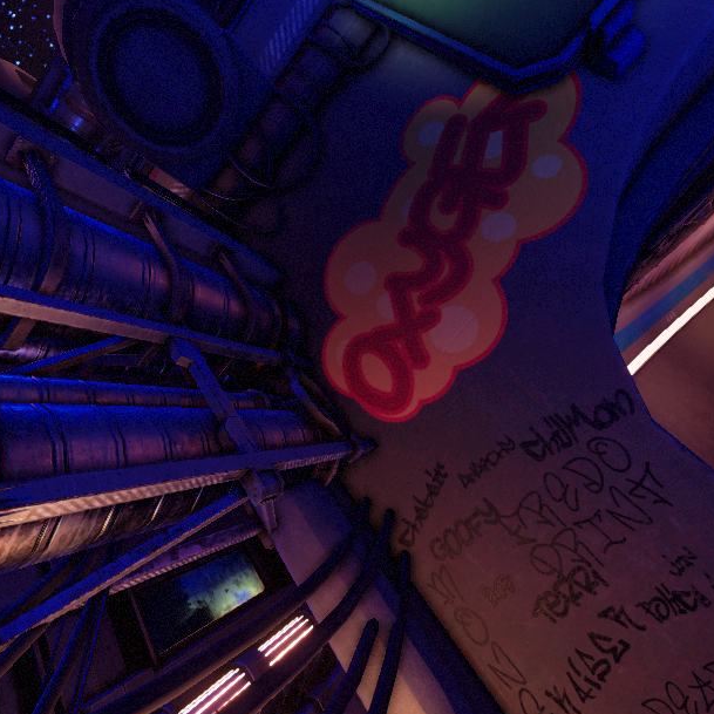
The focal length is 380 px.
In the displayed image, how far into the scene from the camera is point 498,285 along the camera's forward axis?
6.62m

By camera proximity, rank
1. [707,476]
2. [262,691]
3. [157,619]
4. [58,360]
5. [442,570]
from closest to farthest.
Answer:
[262,691]
[58,360]
[707,476]
[442,570]
[157,619]

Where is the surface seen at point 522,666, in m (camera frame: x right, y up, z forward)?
(2.48, -4.65, 5.69)

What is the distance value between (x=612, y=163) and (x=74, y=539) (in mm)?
8534

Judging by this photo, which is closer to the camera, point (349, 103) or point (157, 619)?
point (157, 619)

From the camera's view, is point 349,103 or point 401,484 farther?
point 349,103

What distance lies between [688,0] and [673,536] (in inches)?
320

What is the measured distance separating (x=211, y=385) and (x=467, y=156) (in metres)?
6.30

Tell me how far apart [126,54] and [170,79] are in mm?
689

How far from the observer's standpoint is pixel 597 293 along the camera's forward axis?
19.5 ft

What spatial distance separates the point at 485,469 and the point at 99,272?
6.25 meters

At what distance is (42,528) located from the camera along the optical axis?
111 inches

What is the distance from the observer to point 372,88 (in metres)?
8.45

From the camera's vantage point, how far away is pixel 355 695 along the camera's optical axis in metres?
7.76

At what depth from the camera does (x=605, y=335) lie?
5.82 metres

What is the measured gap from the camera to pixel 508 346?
21.1ft

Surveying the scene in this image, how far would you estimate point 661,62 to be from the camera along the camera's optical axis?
19.8 ft

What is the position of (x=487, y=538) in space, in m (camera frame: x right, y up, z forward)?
(2.11, -2.96, 6.14)

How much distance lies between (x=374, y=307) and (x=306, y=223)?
9.29ft

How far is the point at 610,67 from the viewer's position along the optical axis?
20.1ft

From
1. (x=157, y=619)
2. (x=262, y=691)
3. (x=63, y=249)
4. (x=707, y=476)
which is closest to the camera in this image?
(x=262, y=691)

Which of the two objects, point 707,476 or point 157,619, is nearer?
point 707,476

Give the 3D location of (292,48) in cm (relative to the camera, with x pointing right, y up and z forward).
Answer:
(-216, 1031, 1250)
